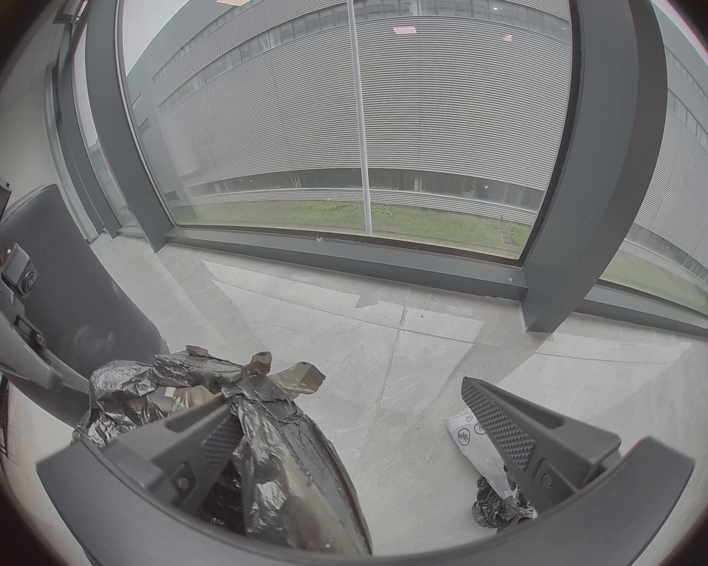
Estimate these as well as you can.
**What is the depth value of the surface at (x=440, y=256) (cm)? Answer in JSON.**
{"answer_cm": 44}

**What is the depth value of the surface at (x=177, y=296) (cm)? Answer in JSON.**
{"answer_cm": 52}

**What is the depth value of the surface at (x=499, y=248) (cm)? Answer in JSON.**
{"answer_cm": 41}

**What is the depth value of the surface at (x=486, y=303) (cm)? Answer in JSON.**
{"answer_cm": 38}

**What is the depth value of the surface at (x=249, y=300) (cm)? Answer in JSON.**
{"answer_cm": 47}

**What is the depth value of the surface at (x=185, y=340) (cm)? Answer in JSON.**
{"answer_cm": 40}

